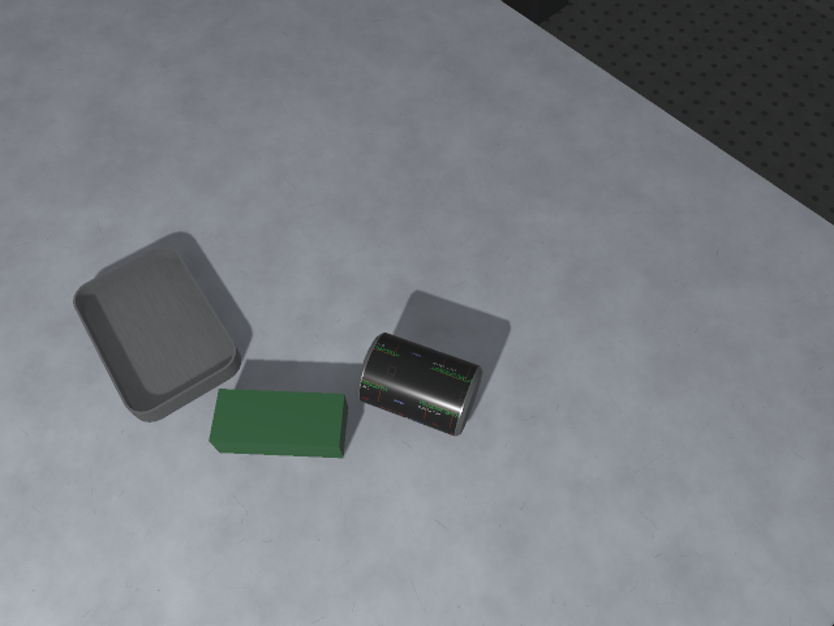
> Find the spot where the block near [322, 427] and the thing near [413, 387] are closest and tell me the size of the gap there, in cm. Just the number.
1.2
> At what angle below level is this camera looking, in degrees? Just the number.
62
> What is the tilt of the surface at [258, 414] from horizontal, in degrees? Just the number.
0
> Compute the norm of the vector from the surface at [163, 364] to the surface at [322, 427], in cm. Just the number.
20.3
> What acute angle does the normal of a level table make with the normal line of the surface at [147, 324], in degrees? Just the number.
0
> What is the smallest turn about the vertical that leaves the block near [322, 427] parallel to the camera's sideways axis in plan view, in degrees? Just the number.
3
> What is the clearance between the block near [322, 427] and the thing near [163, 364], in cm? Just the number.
2.3
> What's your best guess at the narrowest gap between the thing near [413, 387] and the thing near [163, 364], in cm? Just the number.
13.8
